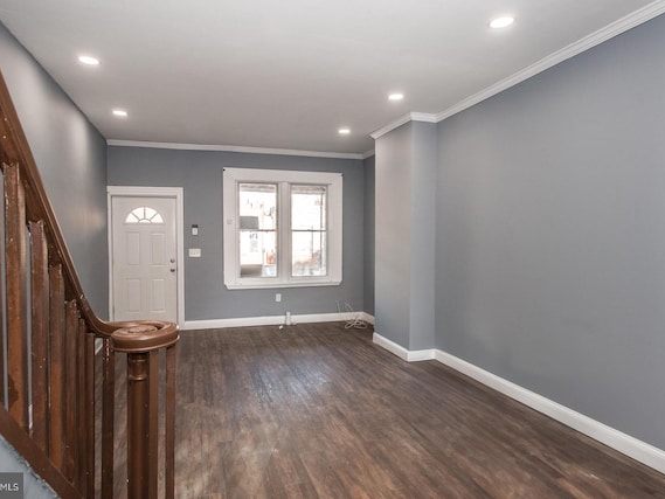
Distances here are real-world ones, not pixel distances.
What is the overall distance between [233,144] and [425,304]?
333 centimetres

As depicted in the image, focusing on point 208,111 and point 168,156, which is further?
point 168,156

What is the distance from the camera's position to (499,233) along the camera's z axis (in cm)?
353

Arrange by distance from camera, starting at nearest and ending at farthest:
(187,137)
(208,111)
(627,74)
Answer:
(627,74) < (208,111) < (187,137)

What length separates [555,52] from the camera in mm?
2877

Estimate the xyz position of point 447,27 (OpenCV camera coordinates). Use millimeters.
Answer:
(705, -1373, 2516)

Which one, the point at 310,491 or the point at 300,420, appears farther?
the point at 300,420

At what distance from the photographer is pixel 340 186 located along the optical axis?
6166 mm

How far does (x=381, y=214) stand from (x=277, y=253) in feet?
6.12

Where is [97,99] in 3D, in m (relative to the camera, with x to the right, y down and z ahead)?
(-2.20, -1.40, 3.68)

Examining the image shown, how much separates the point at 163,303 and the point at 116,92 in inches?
116

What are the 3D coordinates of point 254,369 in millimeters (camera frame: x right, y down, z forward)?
(-786, 1202, 3975)

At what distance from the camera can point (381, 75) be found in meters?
3.22

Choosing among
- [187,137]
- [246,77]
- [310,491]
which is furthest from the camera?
[187,137]

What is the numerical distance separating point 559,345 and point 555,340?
40 mm

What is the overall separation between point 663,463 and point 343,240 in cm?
447

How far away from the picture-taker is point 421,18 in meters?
2.40

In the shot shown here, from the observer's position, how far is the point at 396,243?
4.52m

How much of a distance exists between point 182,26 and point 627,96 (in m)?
2.75

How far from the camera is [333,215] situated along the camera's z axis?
242 inches

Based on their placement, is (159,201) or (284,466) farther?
(159,201)

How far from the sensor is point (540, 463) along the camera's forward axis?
242 centimetres

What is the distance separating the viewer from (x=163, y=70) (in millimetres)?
3051
